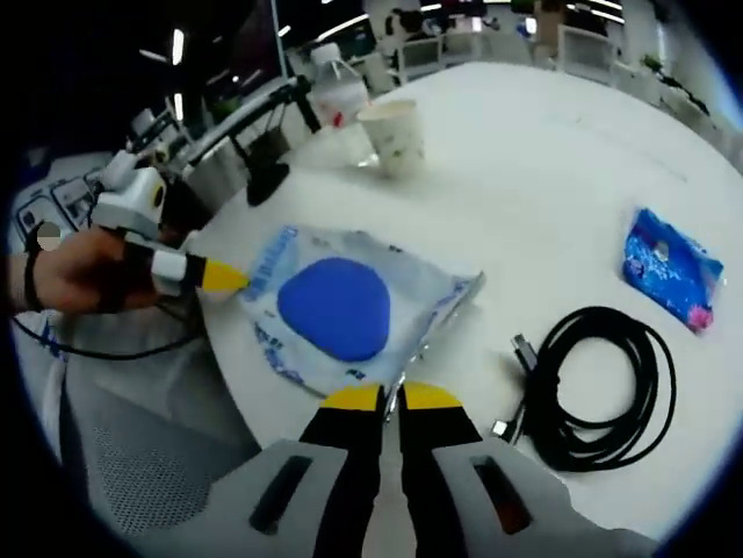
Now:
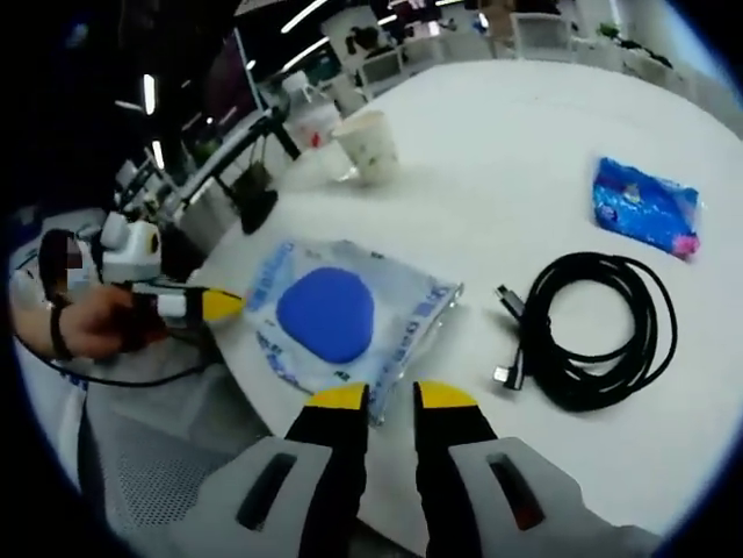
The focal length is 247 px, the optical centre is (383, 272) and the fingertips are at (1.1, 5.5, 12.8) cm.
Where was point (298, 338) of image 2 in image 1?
[302, 332]
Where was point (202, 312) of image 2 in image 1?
[202, 279]
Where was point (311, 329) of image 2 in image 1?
[318, 323]
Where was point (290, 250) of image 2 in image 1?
[294, 236]
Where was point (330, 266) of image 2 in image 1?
[340, 257]
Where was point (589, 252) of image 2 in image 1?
[610, 309]
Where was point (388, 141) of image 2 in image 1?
[417, 136]
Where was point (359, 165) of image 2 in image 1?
[381, 154]
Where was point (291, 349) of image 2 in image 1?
[293, 343]
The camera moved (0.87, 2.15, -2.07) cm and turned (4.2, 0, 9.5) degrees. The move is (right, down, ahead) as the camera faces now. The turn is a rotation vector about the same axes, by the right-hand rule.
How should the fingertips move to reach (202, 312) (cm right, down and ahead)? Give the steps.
Same point in image 1: (202, 279)
Lens distortion: too large to triangulate
Depth by eye ≈ 19.9 cm
Right of the camera ≈ -18.4 cm
Down from the camera ≈ 4.0 cm
From the fingertips = (right, down, depth) - fingertips = (-18.4, 4.0, 19.9) - (1.1, 5.5, 12.8) = (-19.5, -1.5, 7.1) cm
Between the fingers? no
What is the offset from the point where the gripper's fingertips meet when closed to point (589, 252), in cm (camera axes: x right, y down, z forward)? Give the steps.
Same point in image 1: (610, 309)
Lens distortion: too large to triangulate
Depth by eye ≈ 13.3 cm
Right of the camera ≈ 15.0 cm
Down from the camera ≈ -1.4 cm
From the fingertips = (right, down, depth) - fingertips = (15.0, -1.4, 13.3) - (1.1, 5.5, 12.8) = (13.9, -6.9, 0.5) cm
Between the fingers? no
